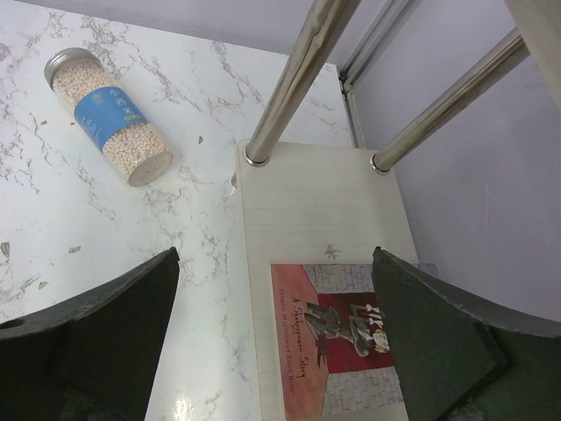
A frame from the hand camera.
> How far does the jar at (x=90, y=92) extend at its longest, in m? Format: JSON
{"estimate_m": 0.157}
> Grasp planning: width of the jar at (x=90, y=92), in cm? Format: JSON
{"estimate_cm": 5.6}
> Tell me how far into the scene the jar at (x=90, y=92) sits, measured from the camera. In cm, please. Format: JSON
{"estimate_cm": 34.1}
